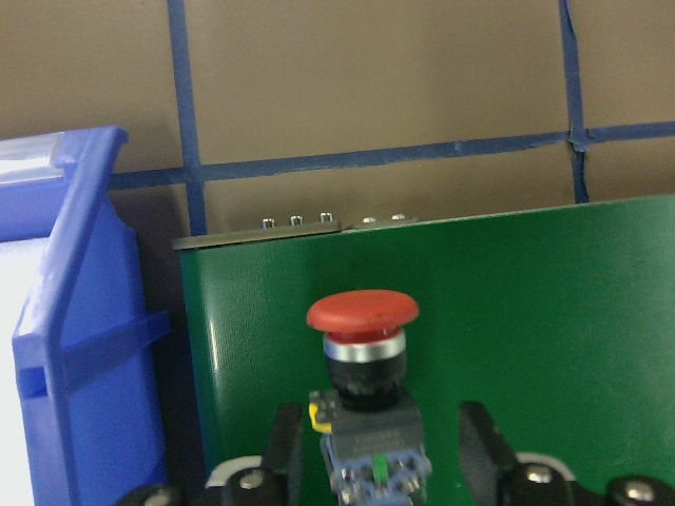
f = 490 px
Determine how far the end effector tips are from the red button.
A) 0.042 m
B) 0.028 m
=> A) 0.042 m
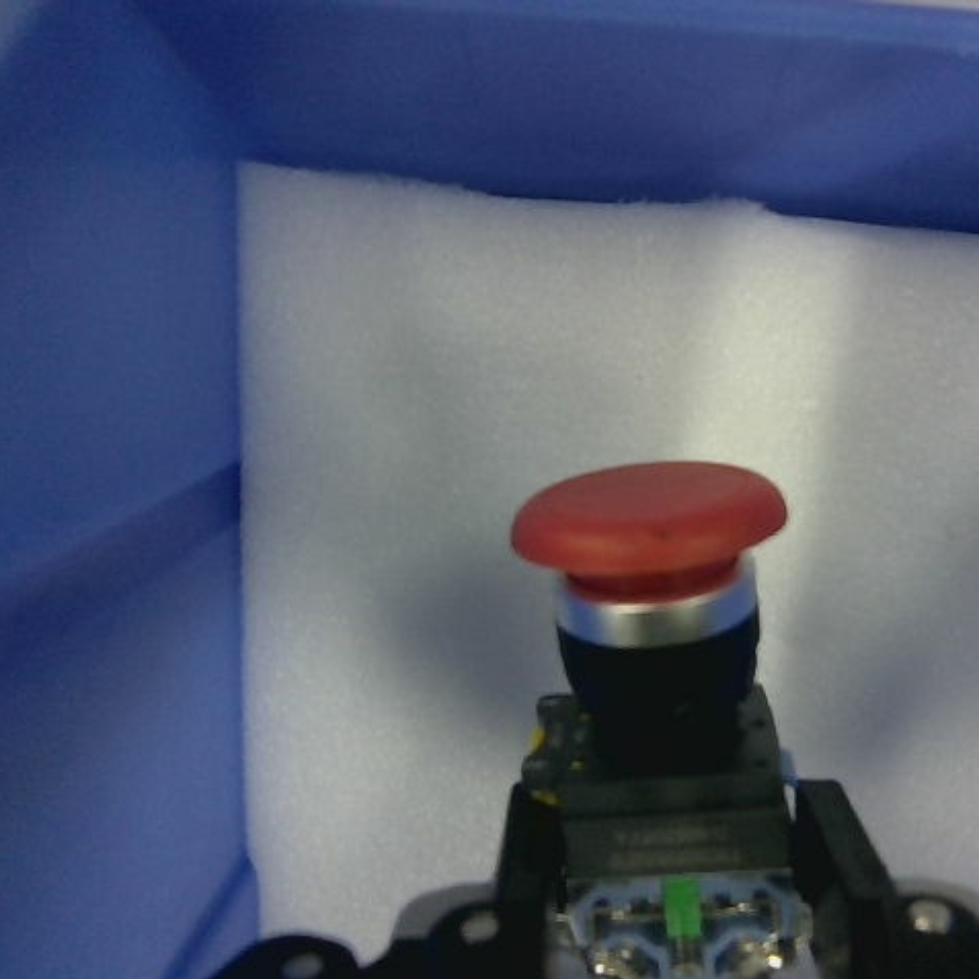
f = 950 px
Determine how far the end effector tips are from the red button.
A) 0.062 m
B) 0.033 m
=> A) 0.062 m
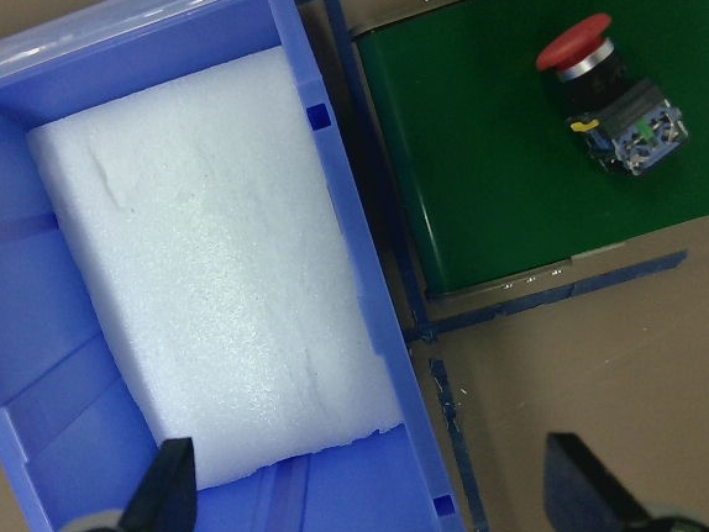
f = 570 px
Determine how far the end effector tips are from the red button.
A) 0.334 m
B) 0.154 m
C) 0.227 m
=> C) 0.227 m
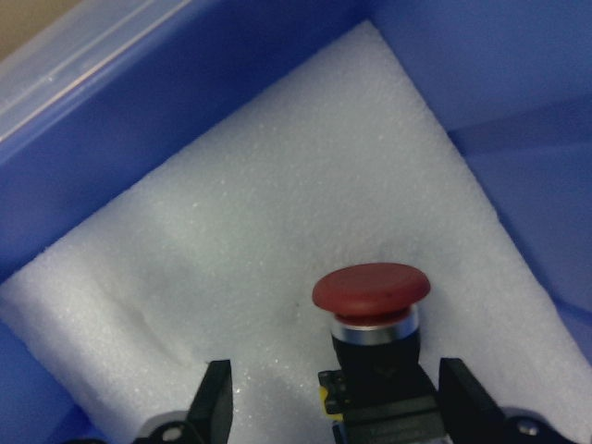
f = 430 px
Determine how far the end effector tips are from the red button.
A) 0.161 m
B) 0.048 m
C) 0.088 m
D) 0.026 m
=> B) 0.048 m
